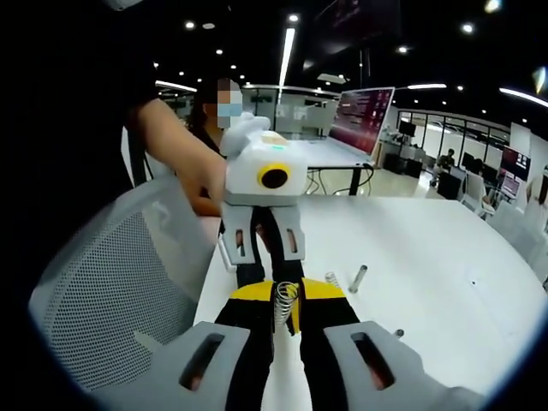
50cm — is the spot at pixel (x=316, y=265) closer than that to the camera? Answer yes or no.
Yes
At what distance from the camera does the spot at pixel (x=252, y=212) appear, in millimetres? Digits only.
178
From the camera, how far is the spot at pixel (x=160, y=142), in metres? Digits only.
0.228
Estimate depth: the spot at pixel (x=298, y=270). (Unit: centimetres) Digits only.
16.4
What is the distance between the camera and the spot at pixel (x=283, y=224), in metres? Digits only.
0.181
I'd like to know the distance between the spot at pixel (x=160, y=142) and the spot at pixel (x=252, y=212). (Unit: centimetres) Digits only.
19.7
